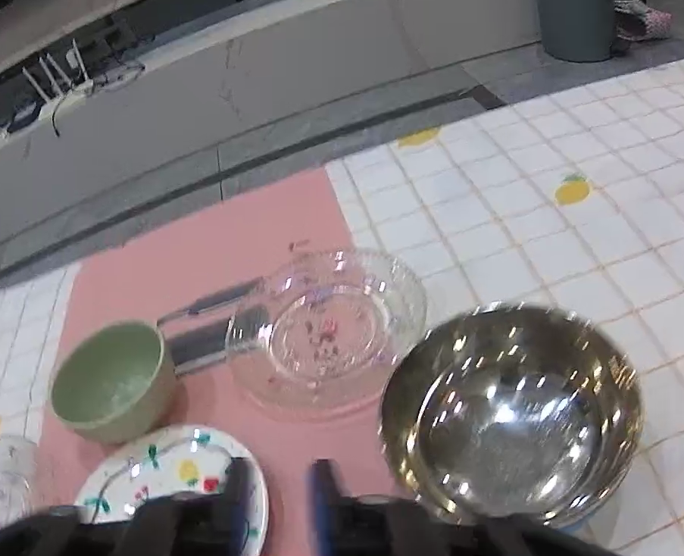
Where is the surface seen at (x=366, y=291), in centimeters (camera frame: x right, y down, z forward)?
(1.8, 1.0, 41.7)

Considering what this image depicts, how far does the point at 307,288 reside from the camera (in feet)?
1.437

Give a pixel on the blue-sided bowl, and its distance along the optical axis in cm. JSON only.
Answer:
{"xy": [512, 414], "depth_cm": 27.0}

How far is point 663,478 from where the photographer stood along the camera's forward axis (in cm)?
25.9

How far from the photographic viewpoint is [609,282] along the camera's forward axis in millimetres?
369

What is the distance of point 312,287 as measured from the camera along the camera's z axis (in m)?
0.438

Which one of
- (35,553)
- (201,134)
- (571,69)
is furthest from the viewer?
(201,134)

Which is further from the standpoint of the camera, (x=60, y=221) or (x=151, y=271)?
(x=60, y=221)

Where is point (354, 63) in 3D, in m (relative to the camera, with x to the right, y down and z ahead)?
(0.047, -0.627, 1.581)

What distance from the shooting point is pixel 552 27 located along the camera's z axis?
1.484m

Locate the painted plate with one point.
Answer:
(171, 479)

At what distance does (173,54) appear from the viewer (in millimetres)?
1511

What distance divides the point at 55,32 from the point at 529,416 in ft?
5.938

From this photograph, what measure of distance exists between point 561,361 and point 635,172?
0.893 feet

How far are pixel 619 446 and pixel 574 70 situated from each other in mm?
1494

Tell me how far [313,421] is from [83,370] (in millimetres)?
174

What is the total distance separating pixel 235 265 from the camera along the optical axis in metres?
0.494

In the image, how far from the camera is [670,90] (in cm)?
53.3

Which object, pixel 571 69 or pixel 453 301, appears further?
pixel 571 69
